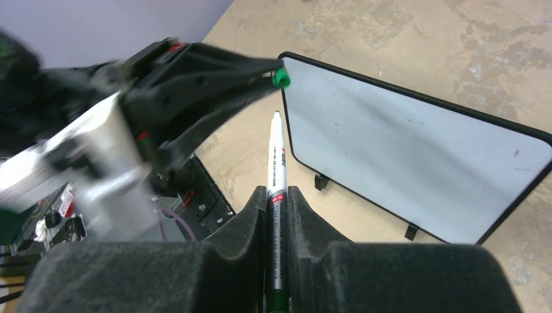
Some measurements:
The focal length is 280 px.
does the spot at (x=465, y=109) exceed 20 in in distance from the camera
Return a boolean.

false

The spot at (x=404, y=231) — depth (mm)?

around 427 mm

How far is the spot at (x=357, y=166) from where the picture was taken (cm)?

around 39.9 cm

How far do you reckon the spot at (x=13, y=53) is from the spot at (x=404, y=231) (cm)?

around 46.6 cm

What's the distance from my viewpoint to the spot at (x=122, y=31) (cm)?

around 61.2 cm

